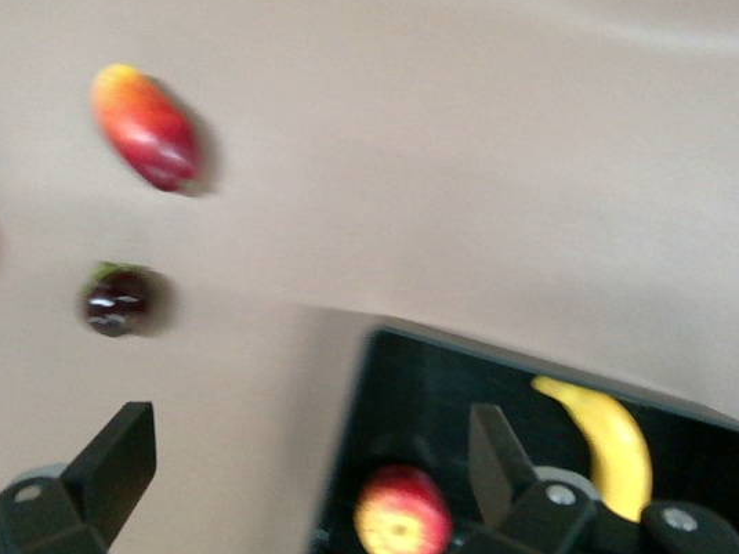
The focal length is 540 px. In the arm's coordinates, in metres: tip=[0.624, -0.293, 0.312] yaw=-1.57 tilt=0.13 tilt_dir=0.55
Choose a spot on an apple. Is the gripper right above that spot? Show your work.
Apple: pixel (401, 513)
Going straight down, the gripper lands at: (359, 306)
Error right in the picture: about 0.032 m
Error up in the picture: about -0.156 m
Picture right, in the arm's axes = (cos(yaw), sin(yaw)) = (cos(-1.57), sin(-1.57)) = (0.001, -1.000)
Picture up, in the arm's axes = (-sin(yaw), cos(yaw)) = (1.000, 0.001)
Move = error right * picture right + error up * picture up = 0.032 * (0.001, -1.000) + (-0.156) * (1.000, 0.001) = (-0.156, -0.032) m
Target = tip + move = (0.624, -0.293) + (-0.156, -0.032) = (0.468, -0.325) m
Length of the move = sqrt((-0.156)^2 + (-0.032)^2) = 0.159 m
Lined up (within 0.02 m)? 0.159 >= 0.02, so no
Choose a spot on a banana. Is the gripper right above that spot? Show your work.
Banana: pixel (619, 448)
Going straight down, the gripper lands at: (359, 306)
Error right in the picture: about 0.208 m
Error up in the picture: about -0.112 m
Picture right, in the arm's axes = (cos(yaw), sin(yaw)) = (cos(-1.57), sin(-1.57)) = (0.001, -1.000)
Picture up, in the arm's axes = (-sin(yaw), cos(yaw)) = (1.000, 0.001)
Move = error right * picture right + error up * picture up = 0.208 * (0.001, -1.000) + (-0.112) * (1.000, 0.001) = (-0.112, -0.208) m
Target = tip + move = (0.624, -0.293) + (-0.112, -0.208) = (0.512, -0.501) m
Length of the move = sqrt((-0.112)^2 + (-0.208)^2) = 0.236 m
Lined up (within 0.02 m)? 0.236 >= 0.02, so no
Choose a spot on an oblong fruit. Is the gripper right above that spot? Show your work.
Oblong fruit: pixel (145, 127)
Going straight down, the gripper lands at: (359, 306)
Error right in the picture: about -0.170 m
Error up in the picture: about 0.156 m
Picture right, in the arm's axes = (cos(yaw), sin(yaw)) = (cos(-1.57), sin(-1.57)) = (0.001, -1.000)
Picture up, in the arm's axes = (-sin(yaw), cos(yaw)) = (1.000, 0.001)
Move = error right * picture right + error up * picture up = -0.170 * (0.001, -1.000) + 0.156 * (1.000, 0.001) = (0.156, 0.170) m
Target = tip + move = (0.624, -0.293) + (0.156, 0.170) = (0.780, -0.123) m
Length of the move = sqrt(0.156^2 + 0.170^2) = 0.231 m
Lined up (within 0.02 m)? 0.231 >= 0.02, so no
